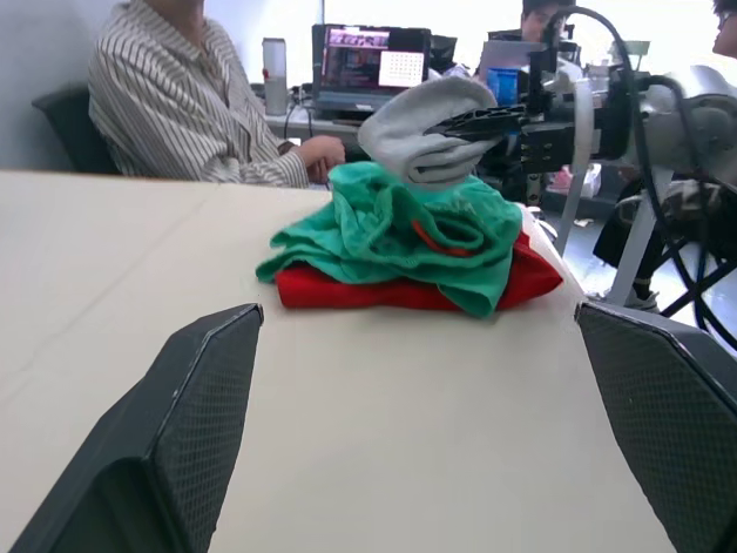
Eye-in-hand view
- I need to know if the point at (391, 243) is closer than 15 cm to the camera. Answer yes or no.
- no
